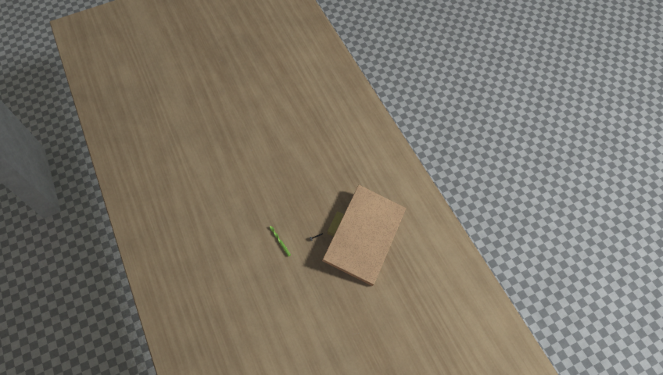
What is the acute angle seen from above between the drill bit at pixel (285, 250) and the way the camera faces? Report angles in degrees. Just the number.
32
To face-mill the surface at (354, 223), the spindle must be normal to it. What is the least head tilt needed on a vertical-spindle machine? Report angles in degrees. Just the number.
12
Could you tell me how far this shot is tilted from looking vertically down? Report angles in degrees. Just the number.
28
